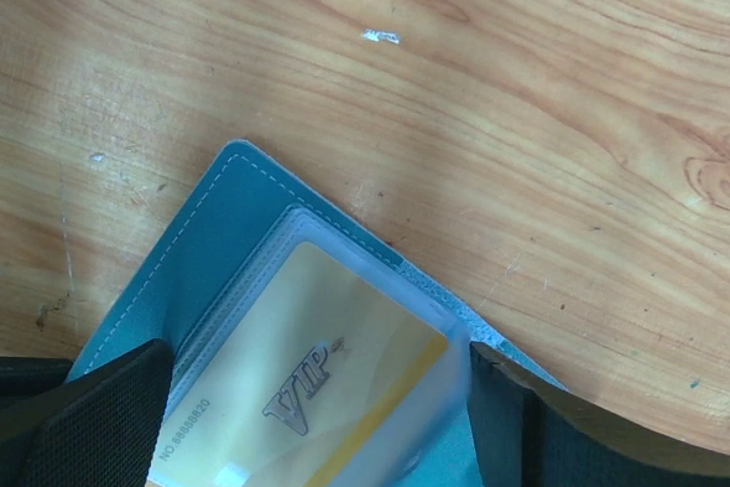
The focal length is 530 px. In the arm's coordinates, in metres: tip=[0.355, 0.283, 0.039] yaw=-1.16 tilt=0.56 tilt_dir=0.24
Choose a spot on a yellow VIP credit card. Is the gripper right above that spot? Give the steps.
Yellow VIP credit card: at (327, 352)
Where the gripper would land: (317, 352)
Offset right in the image ≈ 0.004 m
Offset up in the image ≈ 0.001 m
Image right, in the arm's axes = (cos(yaw), sin(yaw)) = (cos(-1.16), sin(-1.16)) = (0.399, -0.917)
Image up, in the arm's axes = (-sin(yaw), cos(yaw)) = (0.917, 0.399)
Move = offset right × image right + offset up × image up = 0.004 × (0.399, -0.917) + 0.001 × (0.917, 0.399) = (0.003, -0.003) m
Target = tip + move = (0.355, 0.283) + (0.003, -0.003) = (0.358, 0.280) m
Distance to move = √(0.003² + (-0.003)²) = 0.004 m
Lined up (within 0.02 m)? 0.004 < 0.02, so yes
